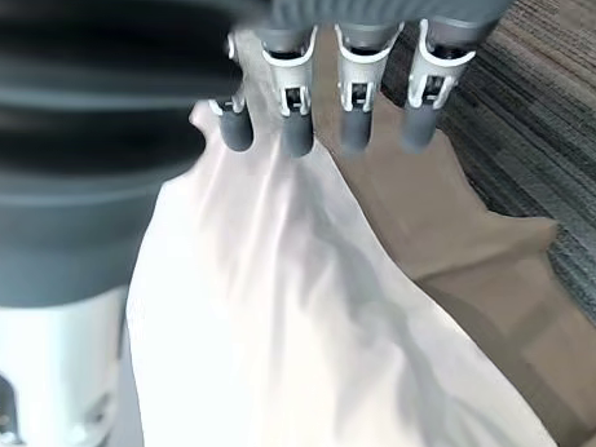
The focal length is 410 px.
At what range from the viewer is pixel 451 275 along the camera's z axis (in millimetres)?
379

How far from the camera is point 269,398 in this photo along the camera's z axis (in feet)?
0.95

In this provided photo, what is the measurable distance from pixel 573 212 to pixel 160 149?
0.64 meters

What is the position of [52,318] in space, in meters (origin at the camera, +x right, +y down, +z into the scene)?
(-0.048, 0.019, 0.081)

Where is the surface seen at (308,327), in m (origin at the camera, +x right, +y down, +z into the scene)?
(0.007, 0.076, 0.300)

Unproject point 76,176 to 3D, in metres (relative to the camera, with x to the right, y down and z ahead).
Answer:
(-0.031, -0.007, 0.057)

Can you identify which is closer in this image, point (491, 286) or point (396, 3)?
point (396, 3)

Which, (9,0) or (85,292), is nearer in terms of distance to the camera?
(9,0)

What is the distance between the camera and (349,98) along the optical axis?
5.89 inches

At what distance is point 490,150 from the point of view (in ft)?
2.19

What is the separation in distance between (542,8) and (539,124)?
0.16m

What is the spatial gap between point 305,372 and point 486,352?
15.7 centimetres

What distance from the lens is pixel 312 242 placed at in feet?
1.11

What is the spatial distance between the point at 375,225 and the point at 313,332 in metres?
0.14

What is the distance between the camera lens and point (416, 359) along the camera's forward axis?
0.29 m

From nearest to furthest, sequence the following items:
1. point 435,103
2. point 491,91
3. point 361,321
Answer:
point 435,103
point 361,321
point 491,91

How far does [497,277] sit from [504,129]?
1.163 ft

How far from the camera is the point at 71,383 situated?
0.316 ft

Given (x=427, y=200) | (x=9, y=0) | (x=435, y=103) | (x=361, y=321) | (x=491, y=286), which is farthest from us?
(x=427, y=200)

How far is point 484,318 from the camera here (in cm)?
35.7

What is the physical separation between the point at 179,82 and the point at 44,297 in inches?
1.82

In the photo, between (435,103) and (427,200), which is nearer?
(435,103)

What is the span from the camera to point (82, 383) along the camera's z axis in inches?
3.85
